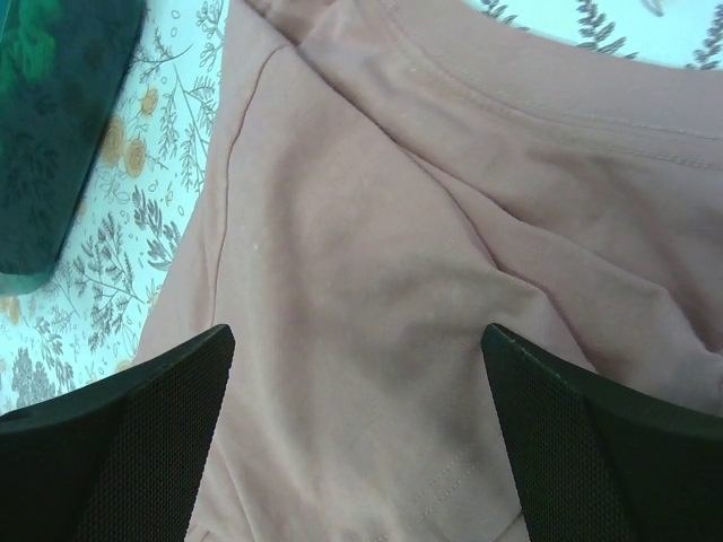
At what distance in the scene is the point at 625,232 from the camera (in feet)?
0.427

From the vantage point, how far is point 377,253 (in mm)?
176

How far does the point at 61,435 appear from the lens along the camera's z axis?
65mm

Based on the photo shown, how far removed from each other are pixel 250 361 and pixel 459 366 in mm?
99

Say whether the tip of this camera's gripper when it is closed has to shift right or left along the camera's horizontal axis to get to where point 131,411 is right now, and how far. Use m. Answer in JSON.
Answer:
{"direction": "left", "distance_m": 0.043}

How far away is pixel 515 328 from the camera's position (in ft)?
0.476

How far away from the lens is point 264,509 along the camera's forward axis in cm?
20.9

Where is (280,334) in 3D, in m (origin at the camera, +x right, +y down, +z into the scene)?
(-0.036, 0.026, 0.198)

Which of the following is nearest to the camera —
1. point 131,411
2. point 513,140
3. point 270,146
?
point 131,411

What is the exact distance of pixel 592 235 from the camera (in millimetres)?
136

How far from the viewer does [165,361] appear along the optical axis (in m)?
0.106

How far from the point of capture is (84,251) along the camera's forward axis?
35.0 centimetres

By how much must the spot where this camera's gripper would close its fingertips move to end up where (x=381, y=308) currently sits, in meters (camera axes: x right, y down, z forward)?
(0.009, -0.006, 0.027)

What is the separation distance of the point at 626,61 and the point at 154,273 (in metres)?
0.270

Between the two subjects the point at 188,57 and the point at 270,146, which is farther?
the point at 188,57

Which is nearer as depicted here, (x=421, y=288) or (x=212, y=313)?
(x=421, y=288)

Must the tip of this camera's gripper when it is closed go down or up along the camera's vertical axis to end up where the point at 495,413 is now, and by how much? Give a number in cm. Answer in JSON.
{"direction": "down", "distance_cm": 2.9}

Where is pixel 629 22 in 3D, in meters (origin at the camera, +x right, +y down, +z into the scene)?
(0.080, -0.076, 0.131)

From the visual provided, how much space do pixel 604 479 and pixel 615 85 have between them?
0.114 meters

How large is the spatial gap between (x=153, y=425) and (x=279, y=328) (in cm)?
10.6

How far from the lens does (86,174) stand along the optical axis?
0.350 m

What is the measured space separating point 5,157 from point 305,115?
27.1 cm

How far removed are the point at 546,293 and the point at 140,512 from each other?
0.124 m

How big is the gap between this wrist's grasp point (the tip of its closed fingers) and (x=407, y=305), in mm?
28

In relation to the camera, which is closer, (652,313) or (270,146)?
(652,313)

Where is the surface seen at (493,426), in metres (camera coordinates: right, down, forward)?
(0.046, 0.052, 0.154)

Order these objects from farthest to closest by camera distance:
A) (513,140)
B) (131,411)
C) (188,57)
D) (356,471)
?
(188,57), (356,471), (513,140), (131,411)
